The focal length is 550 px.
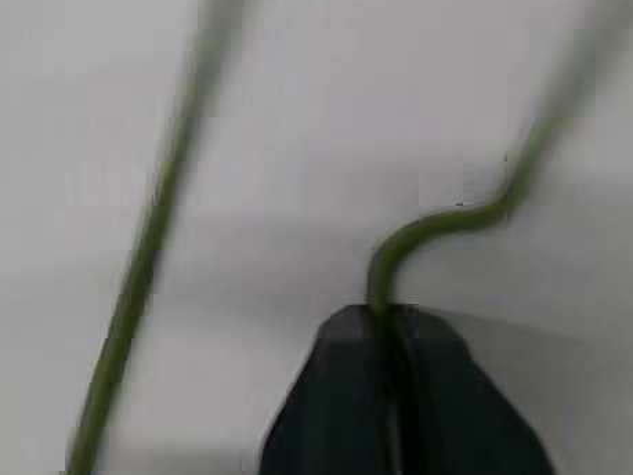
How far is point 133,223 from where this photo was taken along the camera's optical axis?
105 mm

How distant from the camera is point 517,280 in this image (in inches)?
3.84

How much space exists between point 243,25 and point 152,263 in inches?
1.96

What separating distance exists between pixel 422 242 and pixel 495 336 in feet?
0.070

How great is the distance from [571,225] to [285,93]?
5.9cm

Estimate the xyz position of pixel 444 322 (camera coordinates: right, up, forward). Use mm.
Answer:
(19, -13, 82)

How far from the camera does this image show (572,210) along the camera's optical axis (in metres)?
0.099

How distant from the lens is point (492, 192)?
0.100m

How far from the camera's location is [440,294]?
9.8 cm

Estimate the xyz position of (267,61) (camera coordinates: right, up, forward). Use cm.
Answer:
(-0.9, 3.4, 10.8)

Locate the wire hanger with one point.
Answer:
[427,238]

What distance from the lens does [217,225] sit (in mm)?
104

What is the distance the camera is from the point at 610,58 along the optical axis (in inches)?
3.98

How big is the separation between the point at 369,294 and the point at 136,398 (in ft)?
0.155

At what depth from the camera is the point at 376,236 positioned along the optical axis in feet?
0.331
